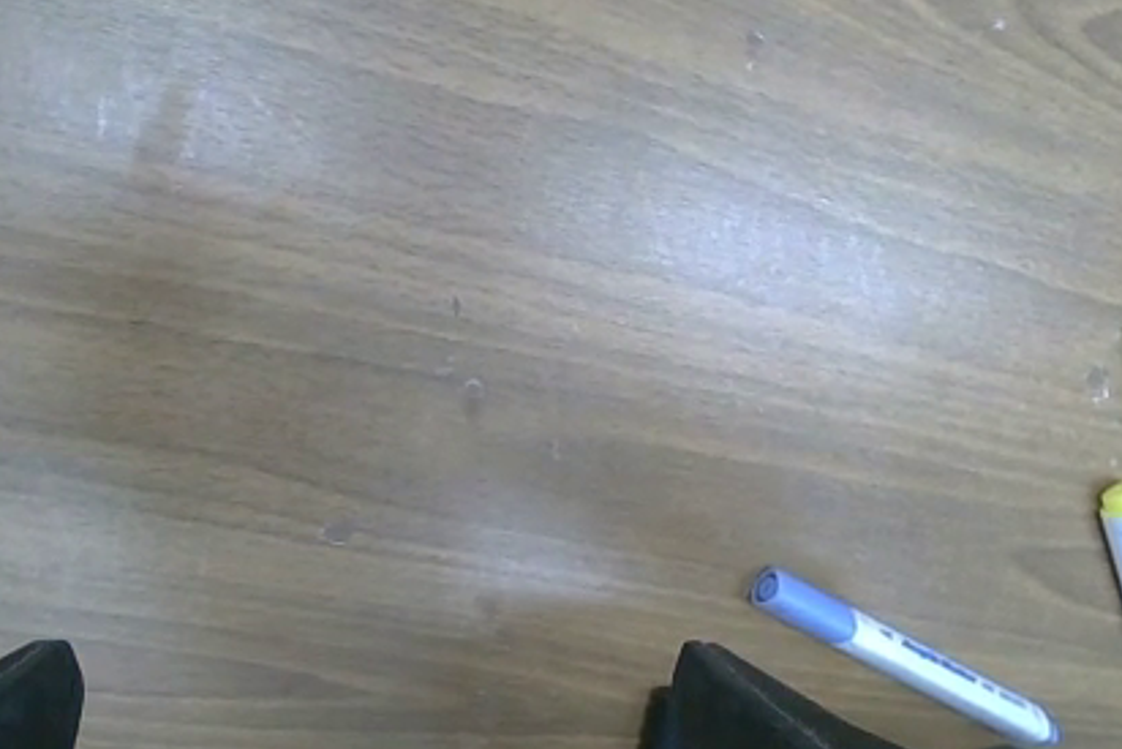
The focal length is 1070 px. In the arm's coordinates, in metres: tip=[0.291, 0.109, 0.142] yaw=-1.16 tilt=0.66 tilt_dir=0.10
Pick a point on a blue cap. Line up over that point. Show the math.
Blue cap: at (782, 597)
Spot straight below the gripper: (274, 483)
Gap right in the picture ≈ 0.142 m
Gap up in the picture ≈ -0.039 m
Picture right, in the arm's axes = (cos(yaw), sin(yaw)) = (cos(-1.16), sin(-1.16)) = (0.399, -0.917)
Picture up, in the arm's axes = (-sin(yaw), cos(yaw)) = (0.917, 0.399)
Move = gap right · picture right + gap up · picture up = 0.142 · (0.399, -0.917) + (-0.039) · (0.917, 0.399) = (0.021, -0.146) m
New position = tip + move = (0.291, 0.109) + (0.021, -0.146) = (0.312, -0.037) m
Distance to move = √(0.021² + (-0.146)²) = 0.148 m
Lined up before the move (within 0.02 m)? 0.148 ≥ 0.02, so no
